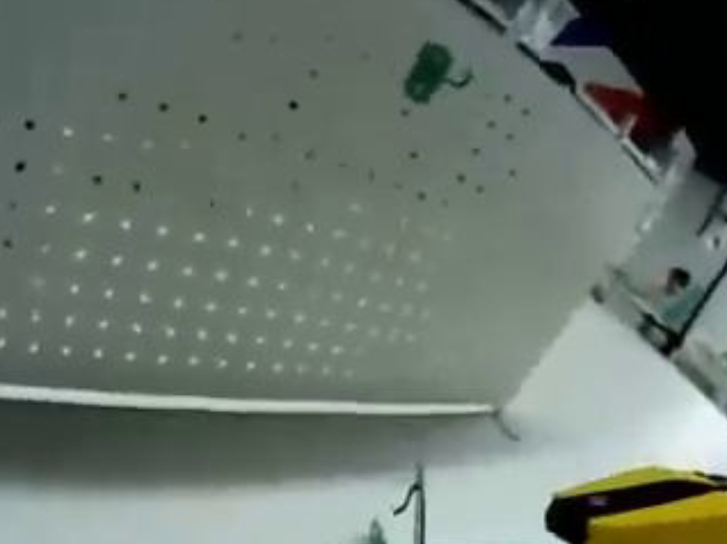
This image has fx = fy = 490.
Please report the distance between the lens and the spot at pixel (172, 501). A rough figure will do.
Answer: Approx. 29 centimetres.
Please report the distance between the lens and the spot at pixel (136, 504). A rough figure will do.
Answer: Approx. 28 centimetres.
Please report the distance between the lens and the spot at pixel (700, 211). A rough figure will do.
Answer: Approx. 417 centimetres.
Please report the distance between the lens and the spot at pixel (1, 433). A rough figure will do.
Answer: Approx. 26 centimetres.
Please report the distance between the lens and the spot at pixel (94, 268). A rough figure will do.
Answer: Approx. 29 centimetres.
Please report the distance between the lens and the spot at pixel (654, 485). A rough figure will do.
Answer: Approx. 9 centimetres.
